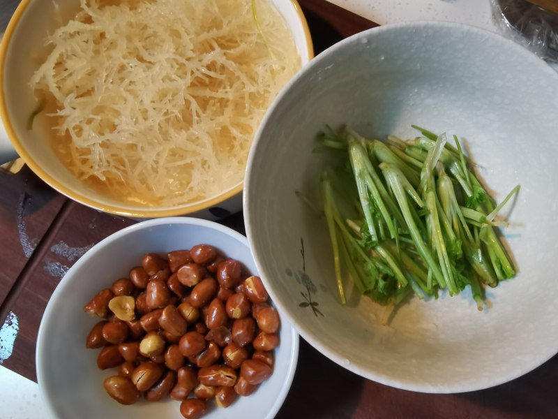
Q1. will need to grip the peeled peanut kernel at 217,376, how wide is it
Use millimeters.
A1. 9 millimeters.

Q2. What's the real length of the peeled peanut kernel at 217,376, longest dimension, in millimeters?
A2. 17 millimeters.

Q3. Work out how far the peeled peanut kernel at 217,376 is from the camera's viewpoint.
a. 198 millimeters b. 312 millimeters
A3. b. 312 millimeters

